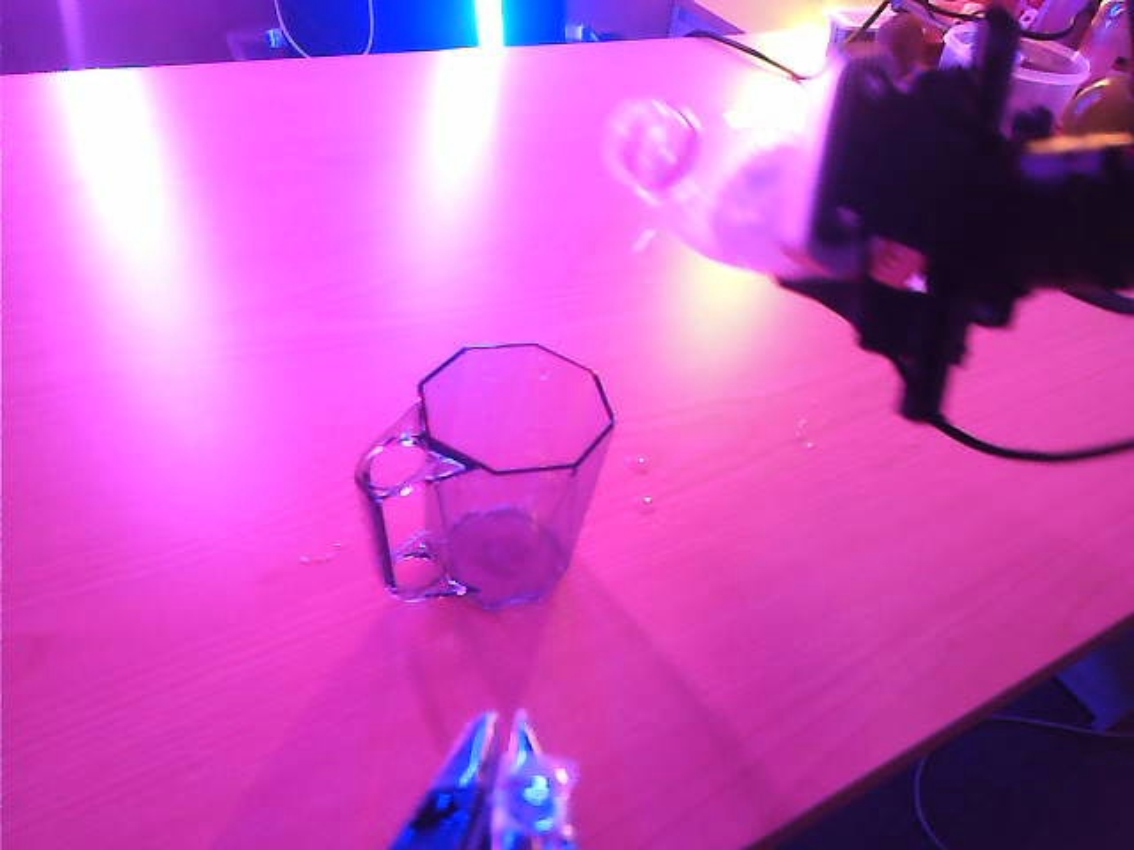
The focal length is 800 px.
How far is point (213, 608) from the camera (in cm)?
35.9
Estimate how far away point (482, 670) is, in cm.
35.4
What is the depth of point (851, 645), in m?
0.387
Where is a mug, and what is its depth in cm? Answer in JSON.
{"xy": [502, 441], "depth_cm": 36.8}
